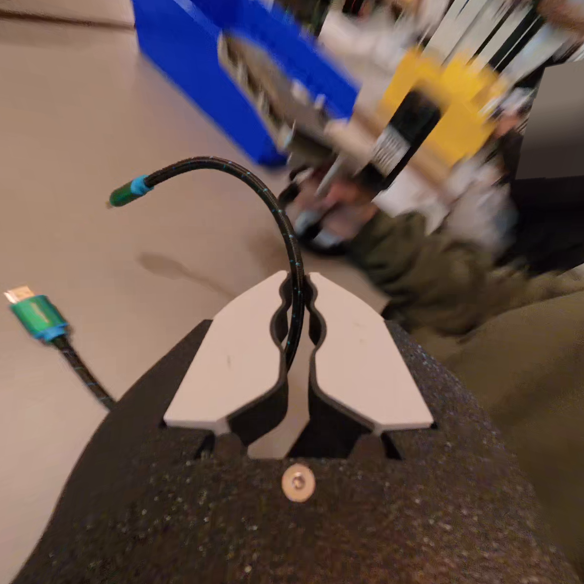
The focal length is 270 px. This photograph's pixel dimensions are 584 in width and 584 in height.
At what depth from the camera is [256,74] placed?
0.548 ft

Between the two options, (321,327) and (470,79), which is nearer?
(321,327)

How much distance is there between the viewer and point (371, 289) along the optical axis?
1.184 ft

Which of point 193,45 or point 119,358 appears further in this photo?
point 193,45

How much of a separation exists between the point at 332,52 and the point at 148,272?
0.889 m

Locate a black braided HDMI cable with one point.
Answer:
[274,206]

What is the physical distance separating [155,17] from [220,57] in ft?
1.013

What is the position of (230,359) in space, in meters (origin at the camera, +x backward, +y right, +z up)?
(-0.079, -0.018, -0.020)

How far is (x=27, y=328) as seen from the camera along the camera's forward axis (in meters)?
0.186

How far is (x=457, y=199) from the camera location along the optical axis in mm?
623

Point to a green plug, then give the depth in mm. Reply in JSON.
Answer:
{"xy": [36, 312], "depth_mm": 190}

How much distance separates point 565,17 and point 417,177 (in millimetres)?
2446

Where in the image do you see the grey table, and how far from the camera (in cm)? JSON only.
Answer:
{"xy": [65, 132], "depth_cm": 29.6}

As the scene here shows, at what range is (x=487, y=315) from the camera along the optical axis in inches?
13.50

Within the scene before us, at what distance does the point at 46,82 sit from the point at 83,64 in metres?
0.069

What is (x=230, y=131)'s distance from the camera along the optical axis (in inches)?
15.57

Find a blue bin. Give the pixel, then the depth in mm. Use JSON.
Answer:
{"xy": [194, 45], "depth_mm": 352}

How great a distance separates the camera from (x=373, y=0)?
10.500 feet

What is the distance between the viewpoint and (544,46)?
8.172 feet

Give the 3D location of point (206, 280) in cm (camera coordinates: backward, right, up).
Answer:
(-27.0, -8.4, 1.1)

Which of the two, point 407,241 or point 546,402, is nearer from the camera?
point 546,402
